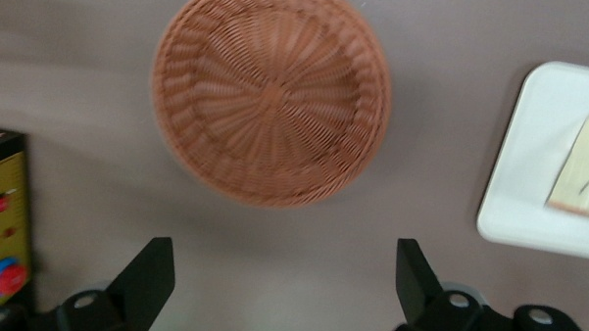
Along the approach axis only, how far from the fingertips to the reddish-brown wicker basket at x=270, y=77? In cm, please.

34.7 cm

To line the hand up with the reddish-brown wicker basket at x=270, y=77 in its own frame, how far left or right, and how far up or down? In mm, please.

left: 45 mm and up: 54 mm

